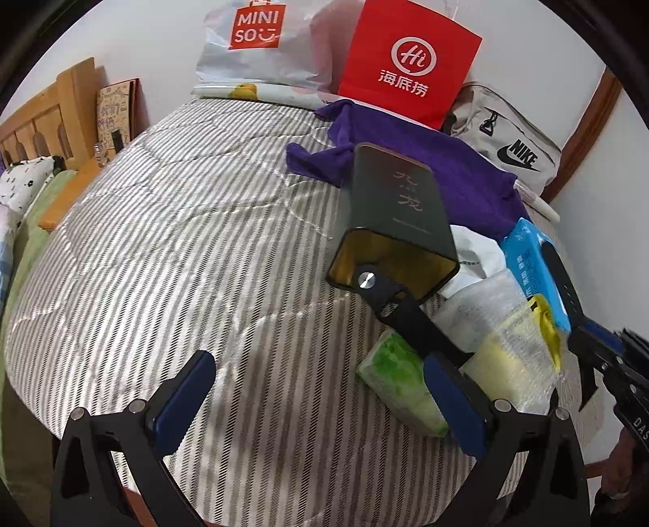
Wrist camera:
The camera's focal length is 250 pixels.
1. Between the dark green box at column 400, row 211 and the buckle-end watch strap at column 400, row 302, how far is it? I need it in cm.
It comes to 5.8 cm.
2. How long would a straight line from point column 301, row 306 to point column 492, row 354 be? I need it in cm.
Estimated: 13.1 cm.
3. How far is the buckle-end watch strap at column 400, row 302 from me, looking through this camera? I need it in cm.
Around 15.2 cm.
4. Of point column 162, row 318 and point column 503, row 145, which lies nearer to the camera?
Should be point column 162, row 318.
